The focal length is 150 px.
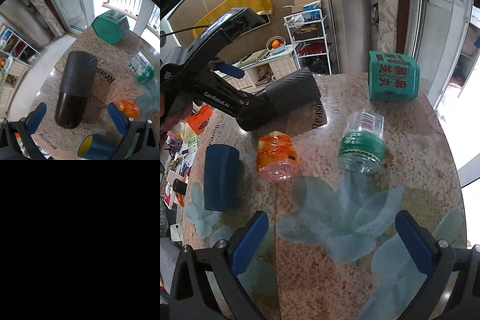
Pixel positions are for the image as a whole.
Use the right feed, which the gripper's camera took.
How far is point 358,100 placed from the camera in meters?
0.297

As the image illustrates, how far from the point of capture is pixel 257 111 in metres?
0.267

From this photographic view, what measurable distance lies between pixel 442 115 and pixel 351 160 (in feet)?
4.818

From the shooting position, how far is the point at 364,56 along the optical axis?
116.7cm

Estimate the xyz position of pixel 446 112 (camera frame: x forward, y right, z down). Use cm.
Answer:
(107.3, 126.3, -51.3)

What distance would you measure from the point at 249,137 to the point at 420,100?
39.9 centimetres

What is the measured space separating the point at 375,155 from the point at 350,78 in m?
0.258

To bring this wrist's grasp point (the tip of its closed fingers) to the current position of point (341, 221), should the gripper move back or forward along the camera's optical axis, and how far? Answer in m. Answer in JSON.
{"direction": "forward", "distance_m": 0.076}

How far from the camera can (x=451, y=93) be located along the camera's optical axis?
1137mm

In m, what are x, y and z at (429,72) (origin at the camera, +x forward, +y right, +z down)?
(1.012, 1.056, -0.896)

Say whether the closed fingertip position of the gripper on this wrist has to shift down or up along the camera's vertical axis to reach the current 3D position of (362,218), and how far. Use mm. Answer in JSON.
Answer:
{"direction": "down", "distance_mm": 40}

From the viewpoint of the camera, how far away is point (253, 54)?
131.9 centimetres

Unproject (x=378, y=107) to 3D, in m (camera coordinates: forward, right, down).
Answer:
(0.280, 0.118, -0.111)

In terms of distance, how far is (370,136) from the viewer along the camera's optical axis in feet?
0.601

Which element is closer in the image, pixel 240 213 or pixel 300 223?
pixel 300 223

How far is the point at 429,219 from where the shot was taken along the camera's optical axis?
172 millimetres

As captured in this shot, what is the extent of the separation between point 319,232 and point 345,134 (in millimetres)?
145

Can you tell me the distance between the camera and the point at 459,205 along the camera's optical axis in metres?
0.165

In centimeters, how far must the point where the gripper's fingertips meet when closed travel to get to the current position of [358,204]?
9.5

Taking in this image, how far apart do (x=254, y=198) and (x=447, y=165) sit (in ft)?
1.160

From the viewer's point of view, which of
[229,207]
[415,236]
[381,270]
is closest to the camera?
[415,236]

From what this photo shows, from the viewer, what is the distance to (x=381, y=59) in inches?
8.03

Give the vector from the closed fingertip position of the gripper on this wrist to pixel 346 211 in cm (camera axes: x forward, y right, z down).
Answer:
(8.1, 2.6, 3.2)

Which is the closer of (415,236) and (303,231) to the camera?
(415,236)

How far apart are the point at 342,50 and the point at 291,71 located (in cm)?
56.7

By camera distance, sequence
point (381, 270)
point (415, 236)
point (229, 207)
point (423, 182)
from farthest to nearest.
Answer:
1. point (229, 207)
2. point (423, 182)
3. point (381, 270)
4. point (415, 236)
